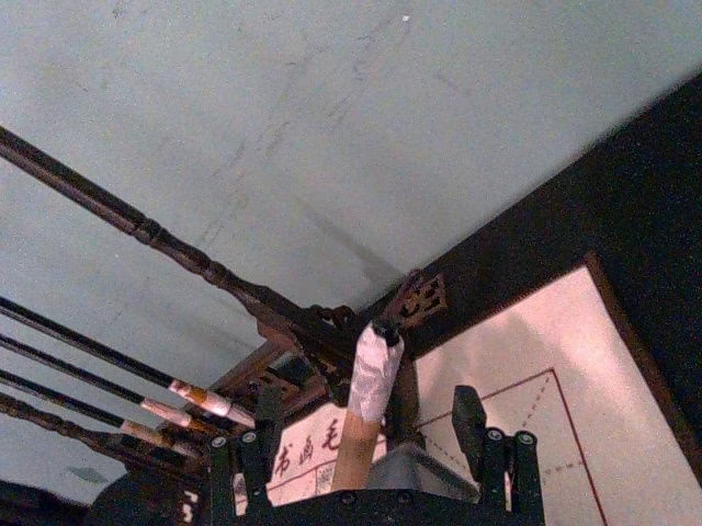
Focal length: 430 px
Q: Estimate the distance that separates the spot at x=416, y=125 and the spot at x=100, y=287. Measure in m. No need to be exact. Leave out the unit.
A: 0.35
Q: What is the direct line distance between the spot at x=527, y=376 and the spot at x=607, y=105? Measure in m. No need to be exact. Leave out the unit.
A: 0.19
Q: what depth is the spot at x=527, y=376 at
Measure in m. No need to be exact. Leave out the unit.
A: 0.24
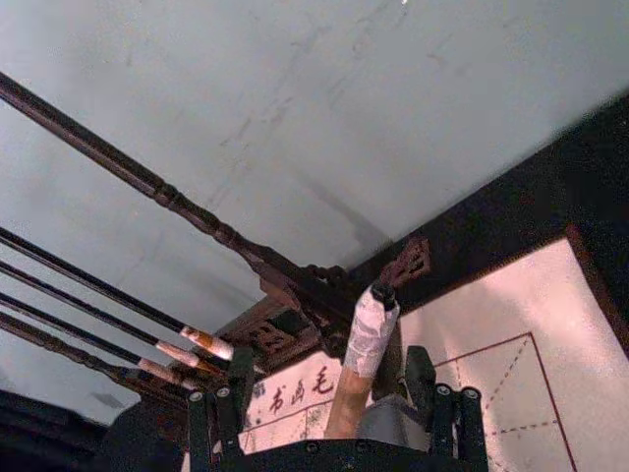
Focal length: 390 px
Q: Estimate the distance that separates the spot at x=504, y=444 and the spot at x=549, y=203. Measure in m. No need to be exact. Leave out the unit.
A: 0.16
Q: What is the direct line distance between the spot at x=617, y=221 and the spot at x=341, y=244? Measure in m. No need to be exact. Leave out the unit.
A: 0.24
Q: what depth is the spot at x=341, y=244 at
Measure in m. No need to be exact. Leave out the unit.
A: 0.41
